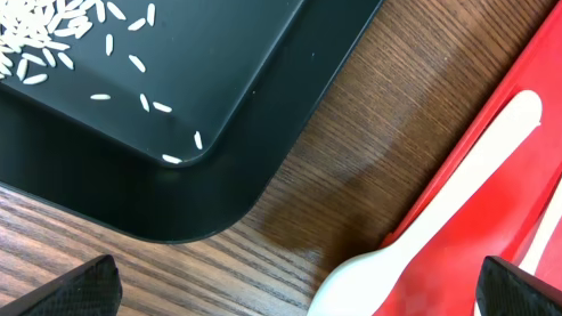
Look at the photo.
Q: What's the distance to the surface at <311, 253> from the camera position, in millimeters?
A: The depth of the surface at <311, 253> is 173 millimeters.
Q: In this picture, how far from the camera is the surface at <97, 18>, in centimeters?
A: The distance between the lens and the surface at <97, 18> is 12.3 centimeters.
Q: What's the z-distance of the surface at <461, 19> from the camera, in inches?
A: The estimated depth of the surface at <461, 19> from the camera is 6.1 inches.
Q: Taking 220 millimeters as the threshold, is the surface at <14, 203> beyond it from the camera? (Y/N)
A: N
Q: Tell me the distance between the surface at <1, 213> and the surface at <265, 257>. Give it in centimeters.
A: Between the surface at <1, 213> and the surface at <265, 257>, the distance is 9.9 centimeters.
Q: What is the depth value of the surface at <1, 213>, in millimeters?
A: The estimated depth of the surface at <1, 213> from the camera is 135 millimeters.
